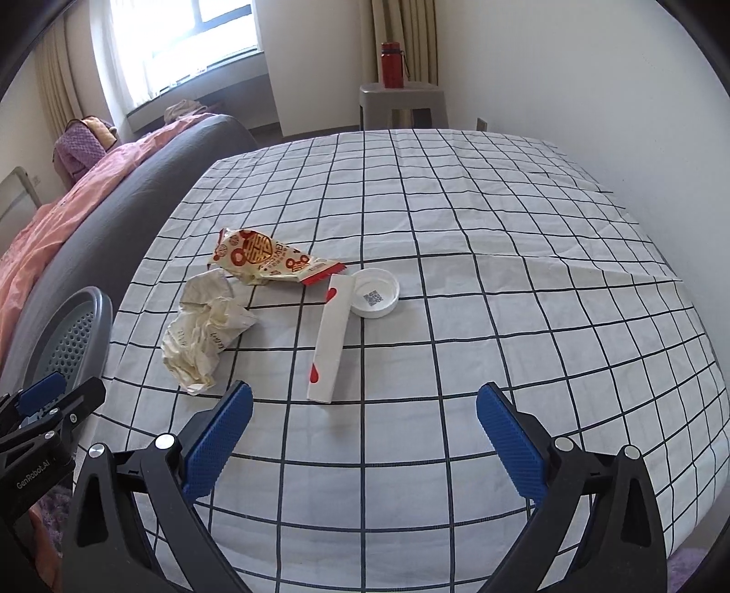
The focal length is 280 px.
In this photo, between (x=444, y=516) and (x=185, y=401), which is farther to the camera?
(x=185, y=401)

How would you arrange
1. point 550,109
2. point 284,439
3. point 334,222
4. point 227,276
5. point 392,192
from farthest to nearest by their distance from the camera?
point 550,109 → point 392,192 → point 334,222 → point 227,276 → point 284,439

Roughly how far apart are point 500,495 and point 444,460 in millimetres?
41

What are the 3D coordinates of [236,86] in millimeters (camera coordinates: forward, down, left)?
(1520, -1719, 1011)

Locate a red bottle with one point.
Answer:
(391, 64)

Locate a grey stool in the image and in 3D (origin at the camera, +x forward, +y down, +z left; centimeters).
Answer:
(402, 103), at (74.0, -66.5, -12.1)

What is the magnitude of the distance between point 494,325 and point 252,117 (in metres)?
2.494

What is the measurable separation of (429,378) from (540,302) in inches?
4.50

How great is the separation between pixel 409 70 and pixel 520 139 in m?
1.292

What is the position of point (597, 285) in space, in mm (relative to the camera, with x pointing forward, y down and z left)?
(196, -19, -217)

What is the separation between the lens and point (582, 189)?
303 mm

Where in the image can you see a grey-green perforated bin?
(69, 338)

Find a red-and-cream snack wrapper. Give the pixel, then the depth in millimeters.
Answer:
(269,262), 224 millimeters

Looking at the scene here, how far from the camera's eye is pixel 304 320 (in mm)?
204

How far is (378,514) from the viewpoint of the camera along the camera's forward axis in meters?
0.119

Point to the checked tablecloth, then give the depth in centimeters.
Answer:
[456, 228], 24.9 centimeters

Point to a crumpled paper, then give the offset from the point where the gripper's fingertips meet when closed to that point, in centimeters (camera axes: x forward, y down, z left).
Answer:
[205, 329], offset (3.9, -2.1, 10.9)

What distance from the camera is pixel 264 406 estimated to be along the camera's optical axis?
165 millimetres

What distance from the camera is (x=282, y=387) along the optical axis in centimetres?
17.3

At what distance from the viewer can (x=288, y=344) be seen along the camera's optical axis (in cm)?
19.3

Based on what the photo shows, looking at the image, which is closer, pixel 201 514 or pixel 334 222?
pixel 201 514

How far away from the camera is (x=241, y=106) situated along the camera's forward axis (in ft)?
5.583

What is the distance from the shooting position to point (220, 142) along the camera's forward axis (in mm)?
779
